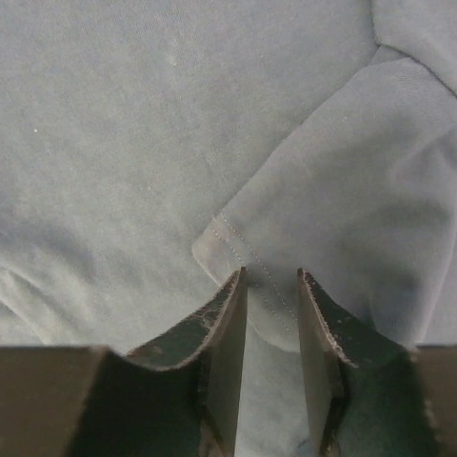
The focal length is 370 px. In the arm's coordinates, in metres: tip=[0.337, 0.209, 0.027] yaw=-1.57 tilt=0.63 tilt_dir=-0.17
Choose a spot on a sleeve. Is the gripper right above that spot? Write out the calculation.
Sleeve: pixel (351, 204)
Going straight down, the gripper lands at: (269, 276)
Gap right in the picture ≈ 0.033 m
Gap up in the picture ≈ 0.030 m
Picture right, in the arm's axes = (cos(yaw), sin(yaw)) = (cos(-1.57), sin(-1.57)) = (0.001, -1.000)
Picture up, in the arm's axes = (-sin(yaw), cos(yaw)) = (1.000, 0.001)
Move = gap right * picture right + gap up * picture up = 0.033 * (0.001, -1.000) + 0.030 * (1.000, 0.001) = (0.030, -0.033) m
Goal = tip + move = (0.337, 0.209) + (0.030, -0.033) = (0.367, 0.176) m
Distance to move = sqrt(0.030^2 + (-0.033)^2) = 0.045 m
Lined up (within 0.02 m)? 0.045 >= 0.02, so no
